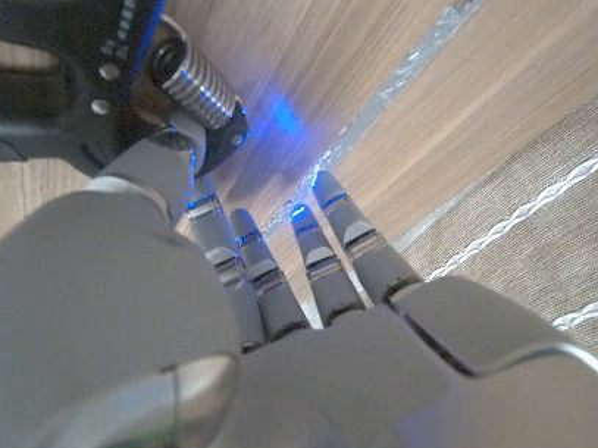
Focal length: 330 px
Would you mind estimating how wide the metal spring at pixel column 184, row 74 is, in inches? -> About 0.6 in across.
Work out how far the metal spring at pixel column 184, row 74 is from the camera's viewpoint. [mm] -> Maybe 93 mm.
